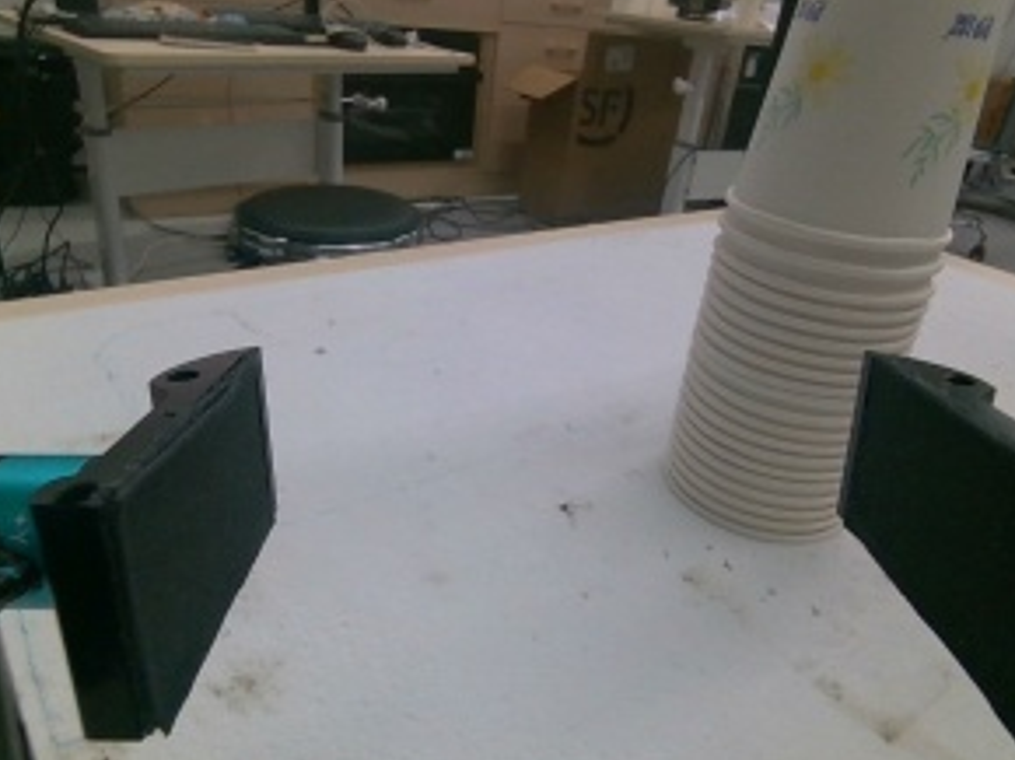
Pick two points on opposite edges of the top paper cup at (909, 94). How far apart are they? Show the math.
Real size ~ 5.7 cm
Edge pixels: (783, 58), (978, 115)
Size in pixels = sqrt((978 - 783)**2 + (115 - 58)**2) = 203 px
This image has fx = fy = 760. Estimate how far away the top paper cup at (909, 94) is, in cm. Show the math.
Distance from the camera = focal length * real size / size in pixels = 760 * 5.7 / 203 = 21.3 cm
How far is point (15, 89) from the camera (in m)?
2.243
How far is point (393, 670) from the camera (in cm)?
20.8
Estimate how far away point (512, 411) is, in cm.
33.7
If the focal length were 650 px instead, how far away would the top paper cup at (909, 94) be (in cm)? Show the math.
Distance from the camera = focal length * real size / size in pixels = 650 * 5.7 / 203 = 18.3 cm
